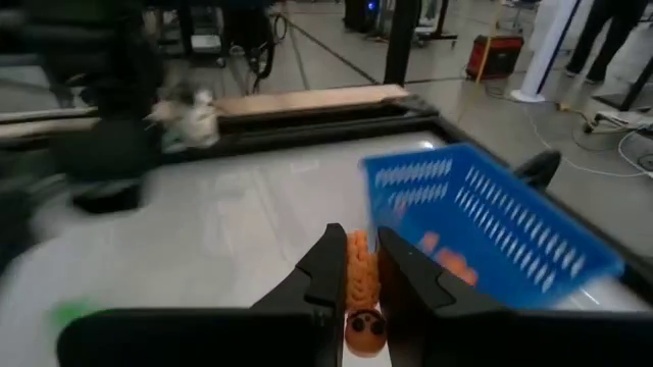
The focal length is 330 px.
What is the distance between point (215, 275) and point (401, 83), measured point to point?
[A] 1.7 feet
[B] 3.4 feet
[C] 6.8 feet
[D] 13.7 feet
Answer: C
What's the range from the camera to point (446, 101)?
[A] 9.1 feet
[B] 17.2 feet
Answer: A
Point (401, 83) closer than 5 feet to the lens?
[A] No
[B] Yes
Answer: A
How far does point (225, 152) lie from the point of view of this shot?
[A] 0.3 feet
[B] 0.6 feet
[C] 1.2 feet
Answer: C
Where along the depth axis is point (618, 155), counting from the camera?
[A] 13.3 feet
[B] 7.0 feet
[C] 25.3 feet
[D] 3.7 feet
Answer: B
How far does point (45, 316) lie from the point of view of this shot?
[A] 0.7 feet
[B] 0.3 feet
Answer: A
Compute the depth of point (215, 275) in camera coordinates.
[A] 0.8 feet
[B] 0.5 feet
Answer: A
